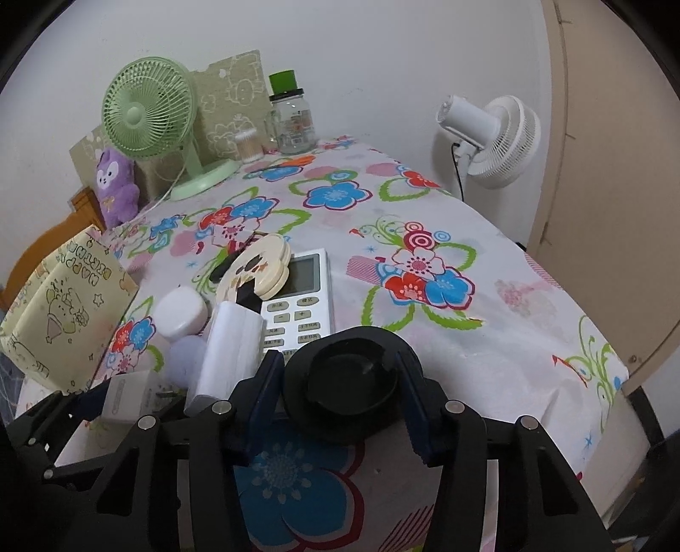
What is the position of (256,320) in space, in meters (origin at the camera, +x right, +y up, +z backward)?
(-0.045, -0.016, -0.138)

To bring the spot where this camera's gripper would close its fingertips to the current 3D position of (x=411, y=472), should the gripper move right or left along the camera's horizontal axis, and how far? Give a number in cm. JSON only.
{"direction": "right", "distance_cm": 3.3}

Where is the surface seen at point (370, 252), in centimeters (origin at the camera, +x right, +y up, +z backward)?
(2.7, 3.2, -21.3)

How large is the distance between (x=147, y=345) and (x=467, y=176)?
759mm

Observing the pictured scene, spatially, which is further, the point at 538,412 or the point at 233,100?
the point at 233,100

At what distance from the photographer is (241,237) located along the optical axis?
26.7 centimetres

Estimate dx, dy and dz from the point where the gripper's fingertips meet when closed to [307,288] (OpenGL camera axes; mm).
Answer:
(-21, 38, -37)

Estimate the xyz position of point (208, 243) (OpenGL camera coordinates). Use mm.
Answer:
(-148, 54, -271)

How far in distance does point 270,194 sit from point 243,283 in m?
0.21

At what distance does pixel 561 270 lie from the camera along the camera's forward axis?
0.88 m

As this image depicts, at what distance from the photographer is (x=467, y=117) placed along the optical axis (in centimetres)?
47.1

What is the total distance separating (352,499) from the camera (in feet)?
0.30

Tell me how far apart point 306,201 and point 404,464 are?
284 millimetres

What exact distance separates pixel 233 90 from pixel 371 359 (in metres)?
0.67

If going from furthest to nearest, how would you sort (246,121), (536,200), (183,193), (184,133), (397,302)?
(536,200) → (246,121) → (183,193) → (184,133) → (397,302)

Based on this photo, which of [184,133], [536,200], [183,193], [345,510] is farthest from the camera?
[536,200]

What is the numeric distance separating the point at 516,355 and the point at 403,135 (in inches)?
28.18

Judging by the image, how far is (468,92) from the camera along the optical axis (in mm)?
561

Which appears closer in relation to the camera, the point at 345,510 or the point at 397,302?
the point at 345,510

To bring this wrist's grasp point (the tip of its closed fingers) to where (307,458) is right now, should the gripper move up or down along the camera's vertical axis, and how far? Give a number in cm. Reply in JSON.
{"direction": "down", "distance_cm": 4.5}

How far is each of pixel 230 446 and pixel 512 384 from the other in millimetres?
136

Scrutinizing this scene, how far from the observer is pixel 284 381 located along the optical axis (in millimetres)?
110

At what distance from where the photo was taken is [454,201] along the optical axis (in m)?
0.26

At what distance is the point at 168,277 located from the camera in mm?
244

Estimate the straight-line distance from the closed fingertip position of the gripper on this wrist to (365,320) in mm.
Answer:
42

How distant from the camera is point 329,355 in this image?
0.395 feet

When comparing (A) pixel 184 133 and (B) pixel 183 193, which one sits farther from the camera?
(B) pixel 183 193
